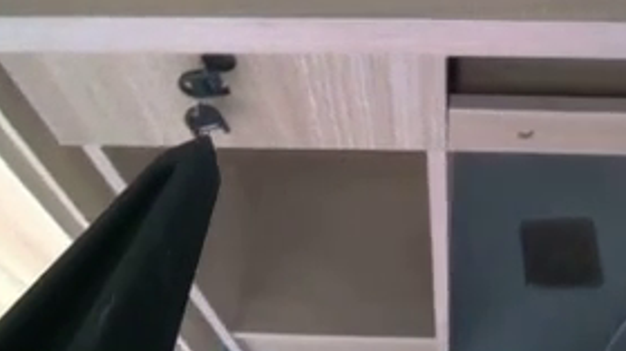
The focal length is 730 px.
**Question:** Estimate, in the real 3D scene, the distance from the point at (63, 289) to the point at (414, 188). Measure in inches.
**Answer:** 38.5in

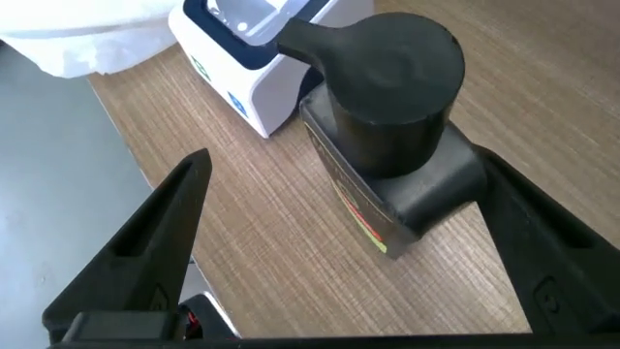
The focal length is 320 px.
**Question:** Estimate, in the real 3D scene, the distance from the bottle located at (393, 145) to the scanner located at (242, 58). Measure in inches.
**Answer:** 5.4in

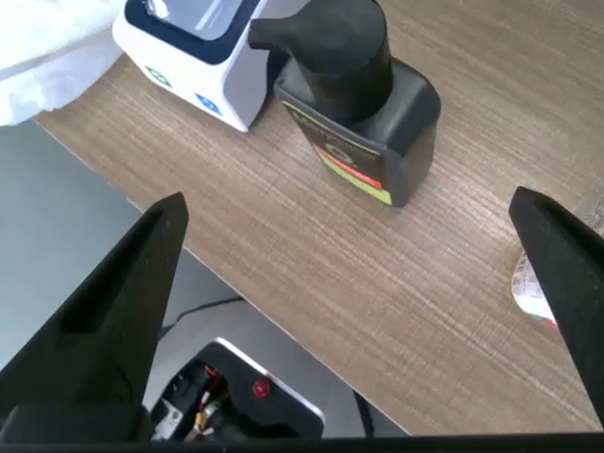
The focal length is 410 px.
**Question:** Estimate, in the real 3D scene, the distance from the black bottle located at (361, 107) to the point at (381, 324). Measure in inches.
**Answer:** 5.6in

